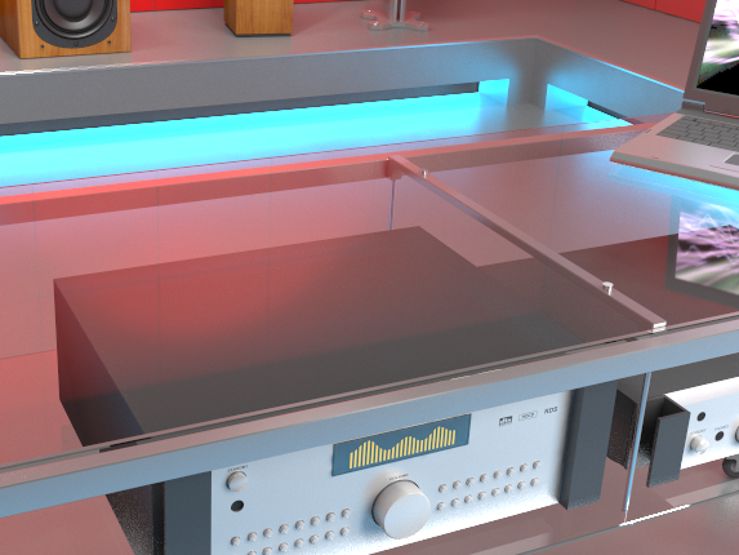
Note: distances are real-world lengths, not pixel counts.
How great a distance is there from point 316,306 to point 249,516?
7.7 inches

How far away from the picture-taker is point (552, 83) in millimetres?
4143

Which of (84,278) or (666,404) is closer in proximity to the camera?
(84,278)

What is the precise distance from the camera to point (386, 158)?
1.41 meters

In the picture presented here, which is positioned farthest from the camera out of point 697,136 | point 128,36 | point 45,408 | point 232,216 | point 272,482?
point 128,36

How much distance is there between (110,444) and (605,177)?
2.58ft

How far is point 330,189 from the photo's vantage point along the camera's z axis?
51.2 inches

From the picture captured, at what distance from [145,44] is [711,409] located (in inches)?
118

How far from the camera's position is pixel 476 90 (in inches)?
173

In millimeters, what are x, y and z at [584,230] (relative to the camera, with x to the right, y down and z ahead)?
(228, -50, 1225)

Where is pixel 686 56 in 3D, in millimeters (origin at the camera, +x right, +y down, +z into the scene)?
(1103, -771, 4014)

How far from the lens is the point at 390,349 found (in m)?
0.95

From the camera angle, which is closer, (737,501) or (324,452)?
(324,452)

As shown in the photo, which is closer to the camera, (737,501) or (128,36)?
(737,501)

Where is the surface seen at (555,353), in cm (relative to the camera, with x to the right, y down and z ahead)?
(15, 6, 96)

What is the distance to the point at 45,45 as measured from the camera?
11.6ft

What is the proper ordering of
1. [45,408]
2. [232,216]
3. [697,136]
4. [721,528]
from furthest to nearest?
[721,528], [697,136], [232,216], [45,408]

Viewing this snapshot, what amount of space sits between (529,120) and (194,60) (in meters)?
1.23

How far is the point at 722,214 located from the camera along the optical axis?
129cm

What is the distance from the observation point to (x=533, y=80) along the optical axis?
4244 mm

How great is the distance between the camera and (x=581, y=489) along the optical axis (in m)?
1.09

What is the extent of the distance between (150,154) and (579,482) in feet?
8.67

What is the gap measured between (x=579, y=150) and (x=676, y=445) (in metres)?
0.48
